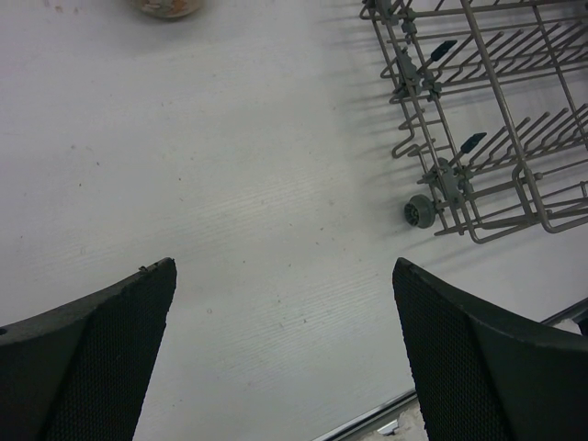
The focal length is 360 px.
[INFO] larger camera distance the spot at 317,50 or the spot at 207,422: The spot at 317,50.
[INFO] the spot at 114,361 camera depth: 10.3 cm.
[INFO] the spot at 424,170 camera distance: 38.4 cm.
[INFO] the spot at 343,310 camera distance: 35.3 cm.
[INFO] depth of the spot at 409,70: 33.2 cm.
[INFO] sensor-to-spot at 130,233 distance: 31.3 cm.
